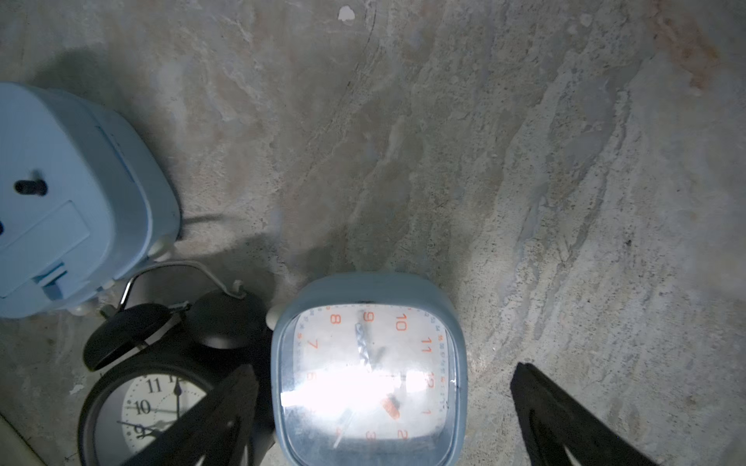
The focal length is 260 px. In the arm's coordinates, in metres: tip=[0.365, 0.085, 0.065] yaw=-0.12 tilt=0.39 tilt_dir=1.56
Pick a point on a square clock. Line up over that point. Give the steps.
Square clock: pixel (369, 371)
Spot straight below the gripper: (383, 341)
Offset right in the image ≈ -0.006 m
Offset up in the image ≈ -0.015 m
Image right, in the arm's axes = (cos(yaw), sin(yaw)) = (cos(-0.12), sin(-0.12)) = (0.993, -0.120)
Image up, in the arm's axes = (-sin(yaw), cos(yaw)) = (0.120, 0.993)
Move = offset right * image right + offset up * image up = -0.006 * (0.993, -0.120) + (-0.015) * (0.120, 0.993) = (-0.008, -0.014) m
New position = tip + move = (0.365, 0.085) + (-0.008, -0.014) = (0.357, 0.071) m
Length of the move = sqrt((-0.008)^2 + (-0.014)^2) = 0.016 m
Lined up before the move (within 0.02 m)? 0.016 < 0.02, so yes
